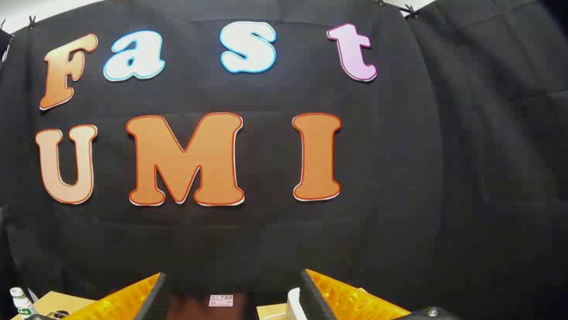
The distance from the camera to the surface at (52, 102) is 59.6 cm.
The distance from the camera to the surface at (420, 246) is 82.6 cm.
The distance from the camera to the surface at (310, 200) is 74.0 cm.
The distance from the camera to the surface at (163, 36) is 69.5 cm.
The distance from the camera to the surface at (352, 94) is 80.9 cm.
